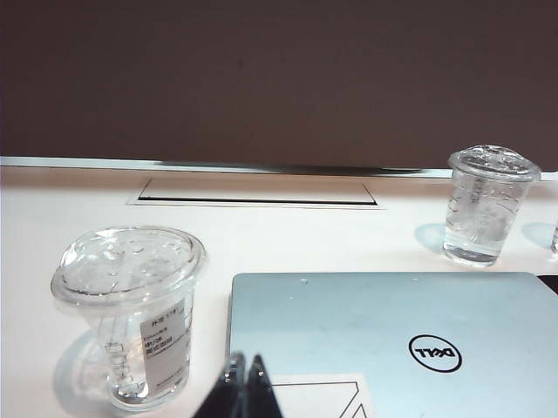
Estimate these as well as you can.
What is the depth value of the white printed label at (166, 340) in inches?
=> 10.0
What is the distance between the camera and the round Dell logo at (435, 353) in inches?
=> 12.4
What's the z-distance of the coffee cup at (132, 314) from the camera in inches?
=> 8.9
